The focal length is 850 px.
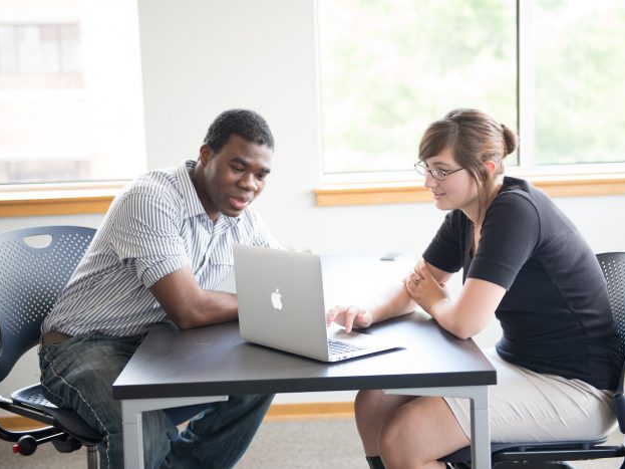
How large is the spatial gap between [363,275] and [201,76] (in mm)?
1320

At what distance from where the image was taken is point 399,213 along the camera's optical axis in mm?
3561

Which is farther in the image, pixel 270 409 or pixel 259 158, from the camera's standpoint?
pixel 270 409

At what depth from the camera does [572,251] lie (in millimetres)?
2054

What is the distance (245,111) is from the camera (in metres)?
2.41

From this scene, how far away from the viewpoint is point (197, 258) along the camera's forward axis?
2.39m

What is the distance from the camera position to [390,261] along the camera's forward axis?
2782 millimetres

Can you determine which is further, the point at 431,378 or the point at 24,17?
the point at 24,17

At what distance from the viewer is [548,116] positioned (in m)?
3.71

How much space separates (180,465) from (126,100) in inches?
67.7

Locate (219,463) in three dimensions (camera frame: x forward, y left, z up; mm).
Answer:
(2560, 280, -686)

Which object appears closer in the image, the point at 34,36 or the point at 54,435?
the point at 54,435

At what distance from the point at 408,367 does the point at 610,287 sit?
0.82 metres

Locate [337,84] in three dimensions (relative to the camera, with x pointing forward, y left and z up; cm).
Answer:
(370, -11, 65)

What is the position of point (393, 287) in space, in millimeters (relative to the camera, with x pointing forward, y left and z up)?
(2212, -211, -138)

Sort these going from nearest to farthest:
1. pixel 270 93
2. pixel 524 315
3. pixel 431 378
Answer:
pixel 431 378
pixel 524 315
pixel 270 93

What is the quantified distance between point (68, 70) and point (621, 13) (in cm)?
239

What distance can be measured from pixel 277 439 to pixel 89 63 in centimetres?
176

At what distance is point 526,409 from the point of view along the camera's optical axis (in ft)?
6.42

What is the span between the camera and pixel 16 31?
3.60 m

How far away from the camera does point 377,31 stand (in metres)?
3.68

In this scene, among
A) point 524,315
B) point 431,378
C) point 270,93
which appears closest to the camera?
point 431,378

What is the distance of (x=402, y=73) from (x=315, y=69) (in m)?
0.45
